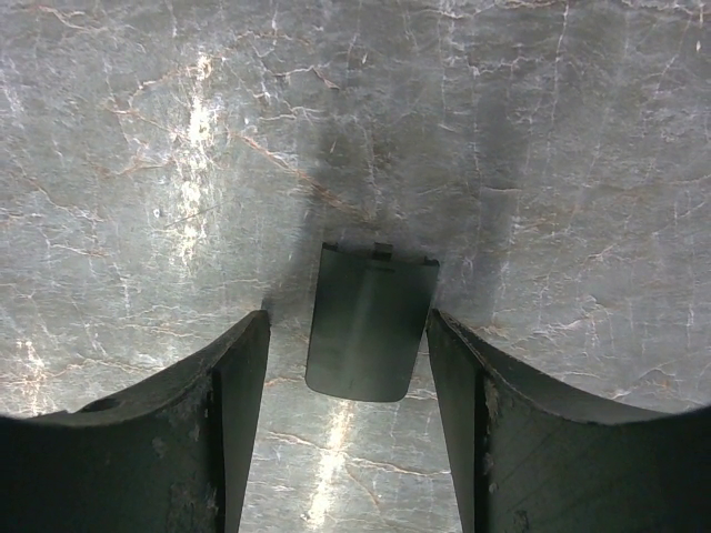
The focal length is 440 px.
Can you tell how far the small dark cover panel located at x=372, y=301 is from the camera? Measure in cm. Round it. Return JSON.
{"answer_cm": 14}
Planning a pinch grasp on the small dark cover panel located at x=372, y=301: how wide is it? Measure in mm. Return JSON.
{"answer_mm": 38}
